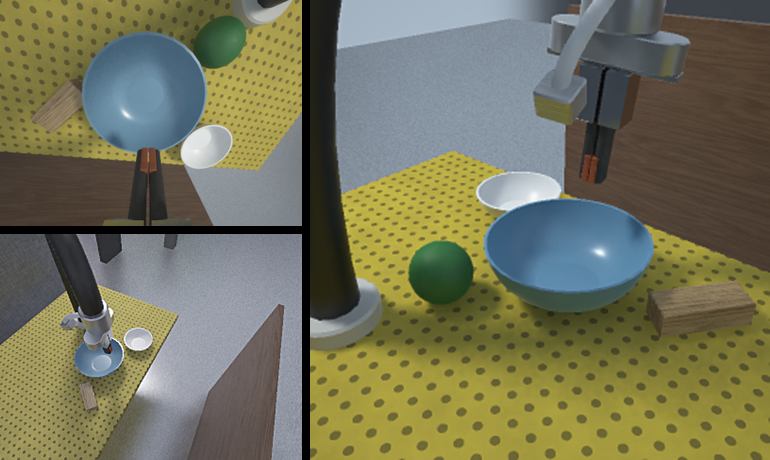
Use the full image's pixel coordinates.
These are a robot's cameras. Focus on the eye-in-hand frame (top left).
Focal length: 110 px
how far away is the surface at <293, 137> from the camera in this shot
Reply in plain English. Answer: Maybe 123.2 centimeters.
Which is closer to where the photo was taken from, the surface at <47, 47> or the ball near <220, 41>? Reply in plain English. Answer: I'd say the ball near <220, 41>.
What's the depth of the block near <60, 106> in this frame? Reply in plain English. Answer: 17.7 centimeters or so.
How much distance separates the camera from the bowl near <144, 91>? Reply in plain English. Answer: Somewhere near 20.9 centimeters.
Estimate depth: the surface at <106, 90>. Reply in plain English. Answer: It's 18.4 centimeters away.
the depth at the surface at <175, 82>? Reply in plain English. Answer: 19.9 centimeters from the camera.
